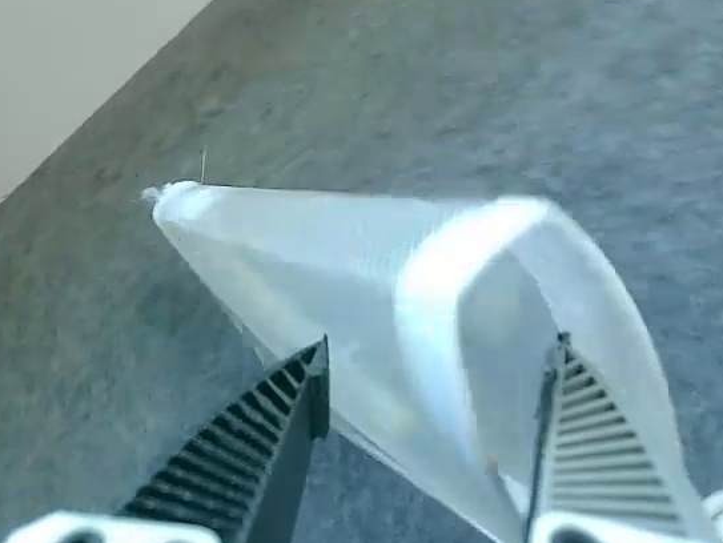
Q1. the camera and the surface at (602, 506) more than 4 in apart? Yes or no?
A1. No.

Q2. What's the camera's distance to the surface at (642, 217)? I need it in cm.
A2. 28.1 cm.

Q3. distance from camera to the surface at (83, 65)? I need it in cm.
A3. 47.6 cm.

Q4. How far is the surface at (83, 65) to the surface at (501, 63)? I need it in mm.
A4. 336 mm.

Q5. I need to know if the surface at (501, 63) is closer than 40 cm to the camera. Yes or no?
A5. Yes.

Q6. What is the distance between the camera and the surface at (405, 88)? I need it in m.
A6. 0.353 m.

